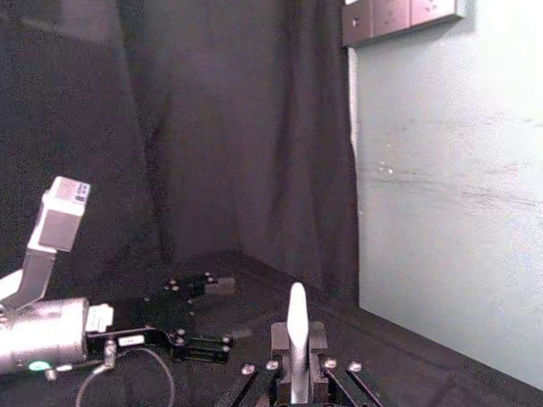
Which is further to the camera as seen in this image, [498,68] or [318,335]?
[498,68]

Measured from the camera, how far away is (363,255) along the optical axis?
93.8 cm

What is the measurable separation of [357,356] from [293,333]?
35.3cm

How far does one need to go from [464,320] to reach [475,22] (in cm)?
59.2

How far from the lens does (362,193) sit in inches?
35.71

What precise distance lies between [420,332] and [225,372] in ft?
1.91

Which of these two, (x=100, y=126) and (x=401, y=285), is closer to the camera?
(x=100, y=126)

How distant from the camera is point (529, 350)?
65.7 cm

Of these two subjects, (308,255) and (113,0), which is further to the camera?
(308,255)

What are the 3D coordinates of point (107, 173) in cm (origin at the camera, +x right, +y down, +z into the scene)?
(-33.4, -6.1, 71.8)

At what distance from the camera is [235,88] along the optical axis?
2.622 feet

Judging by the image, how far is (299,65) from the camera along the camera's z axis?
834mm

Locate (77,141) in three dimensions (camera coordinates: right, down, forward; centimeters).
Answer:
(-37.5, -12.1, 68.0)

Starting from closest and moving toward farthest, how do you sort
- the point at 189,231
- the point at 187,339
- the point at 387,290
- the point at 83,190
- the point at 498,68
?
the point at 83,190, the point at 187,339, the point at 498,68, the point at 189,231, the point at 387,290

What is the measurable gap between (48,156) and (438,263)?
825 millimetres

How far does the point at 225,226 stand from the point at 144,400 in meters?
0.50

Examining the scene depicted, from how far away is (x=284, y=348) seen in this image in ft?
0.46

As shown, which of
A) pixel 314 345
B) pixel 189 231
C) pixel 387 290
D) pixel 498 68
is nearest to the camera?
pixel 314 345

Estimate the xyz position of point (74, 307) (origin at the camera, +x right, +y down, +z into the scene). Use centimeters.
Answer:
(-18.0, 9.5, 32.2)

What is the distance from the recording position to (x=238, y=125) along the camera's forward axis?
0.82 m

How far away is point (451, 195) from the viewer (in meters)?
0.72

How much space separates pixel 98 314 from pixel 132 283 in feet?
1.38

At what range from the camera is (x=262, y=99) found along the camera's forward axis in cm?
82.5
